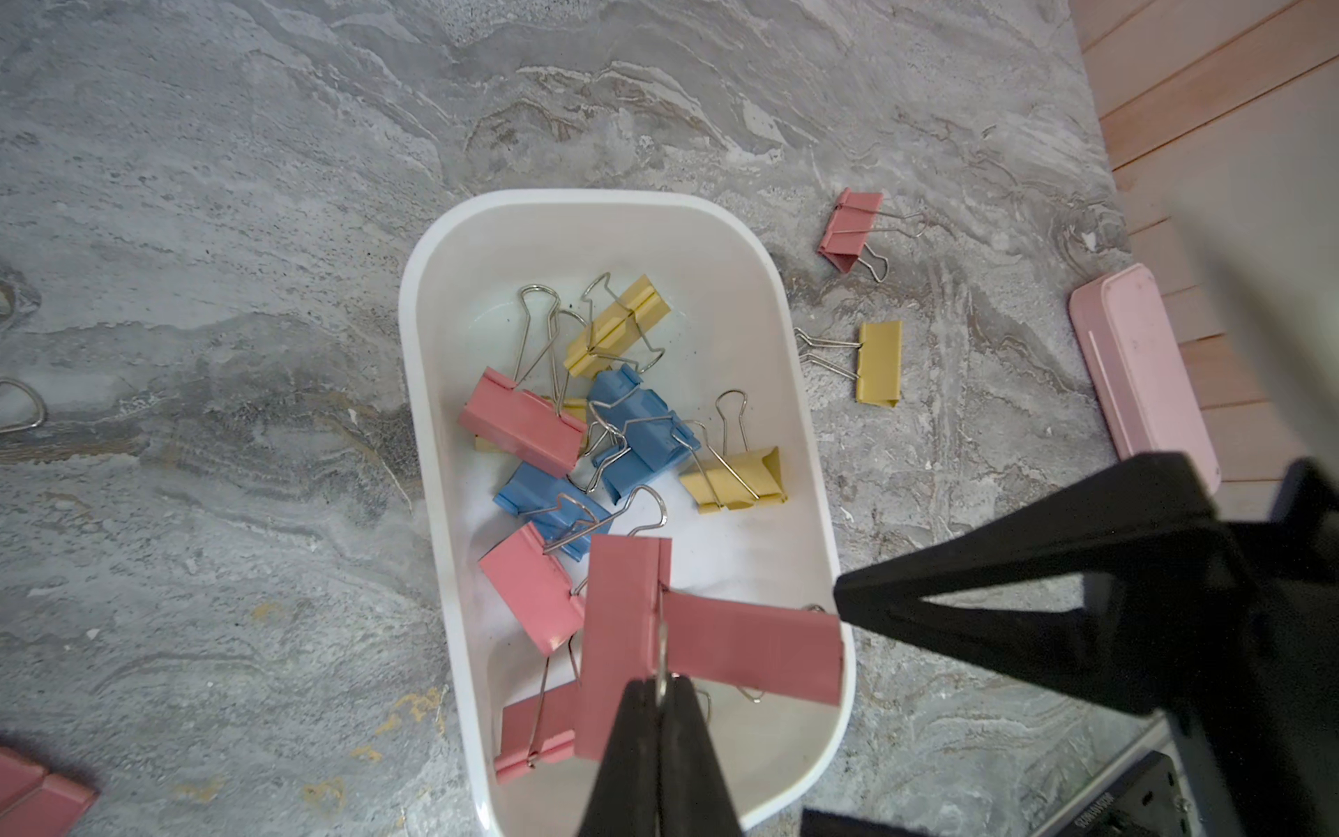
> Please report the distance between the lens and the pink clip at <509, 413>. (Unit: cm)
19.9
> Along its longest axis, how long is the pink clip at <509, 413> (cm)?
5.0
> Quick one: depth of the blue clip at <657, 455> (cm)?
22.7
